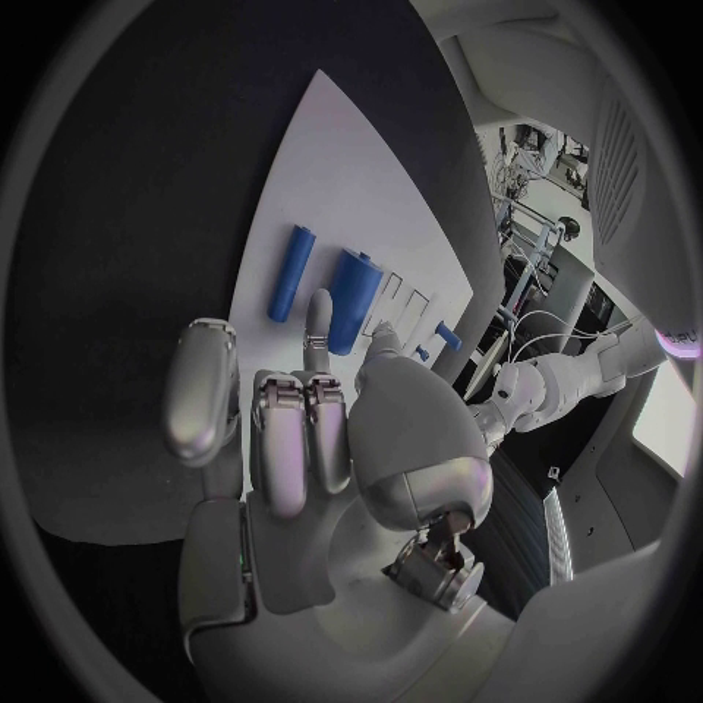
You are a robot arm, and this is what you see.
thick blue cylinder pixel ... 353,300
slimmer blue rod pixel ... 290,274
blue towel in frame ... false
